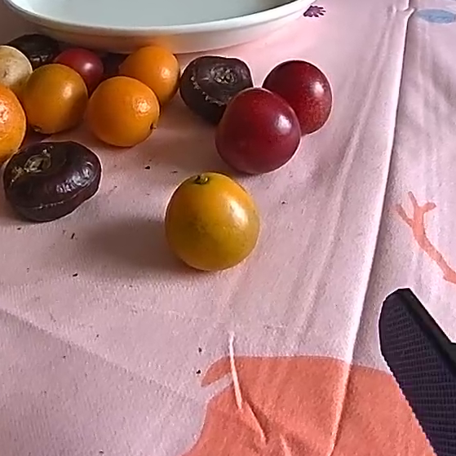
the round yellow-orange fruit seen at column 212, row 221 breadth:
3.7 centimeters
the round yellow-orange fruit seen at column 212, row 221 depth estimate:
18.3 centimeters
